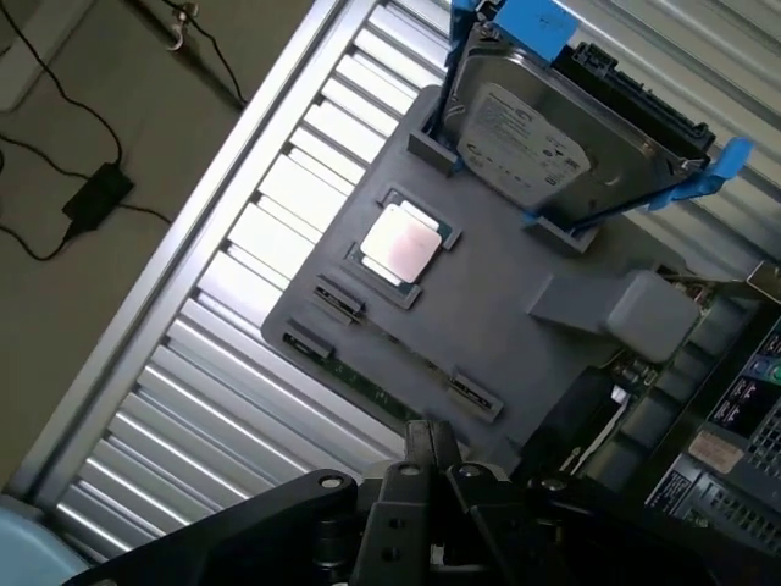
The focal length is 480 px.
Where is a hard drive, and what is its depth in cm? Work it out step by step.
Position in the image: (568, 137)
Edge pixels: (461, 57), (652, 193)
Apparent size = sqrt((652 - 461)^2 + (193 - 57)^2) = 234 px
Physical size ≈ 9.8 cm
Distance = focal length * physical size / apparent size = 480 * 9.8 / 234 = 20.1 cm
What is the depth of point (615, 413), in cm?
25.0
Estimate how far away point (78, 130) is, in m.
1.168
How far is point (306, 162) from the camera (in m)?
0.332
